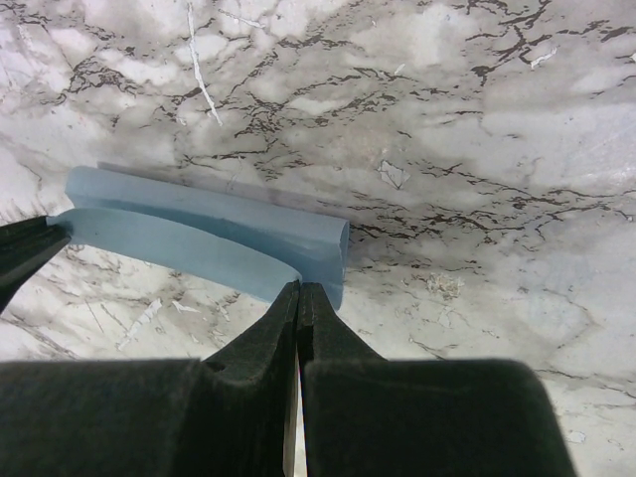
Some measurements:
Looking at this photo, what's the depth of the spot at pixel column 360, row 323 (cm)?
About 18.4cm.
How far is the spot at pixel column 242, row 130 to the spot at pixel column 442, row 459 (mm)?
Roughly 146mm in a straight line.
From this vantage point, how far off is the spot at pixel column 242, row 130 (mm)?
Roughly 156mm.
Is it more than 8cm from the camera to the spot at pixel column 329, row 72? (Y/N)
Y.
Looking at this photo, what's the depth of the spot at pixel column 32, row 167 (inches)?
That's 8.8in.
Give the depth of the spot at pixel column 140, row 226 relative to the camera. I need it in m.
0.168m or so.
